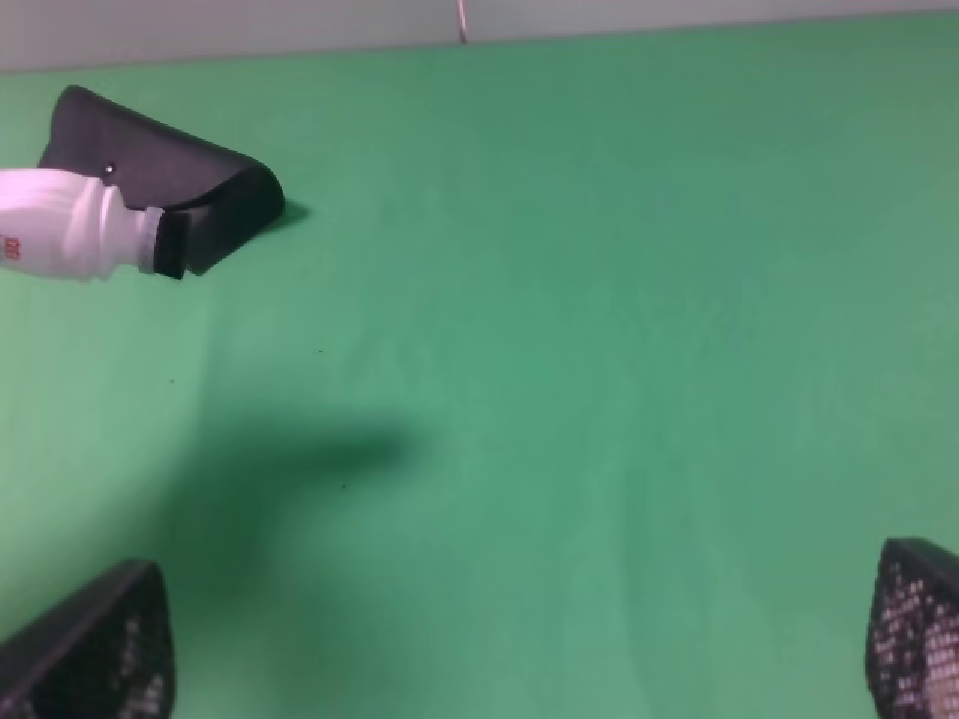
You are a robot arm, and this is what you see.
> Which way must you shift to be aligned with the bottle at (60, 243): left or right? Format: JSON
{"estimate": "left"}
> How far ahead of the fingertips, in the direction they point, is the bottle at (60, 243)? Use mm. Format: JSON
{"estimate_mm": 226}
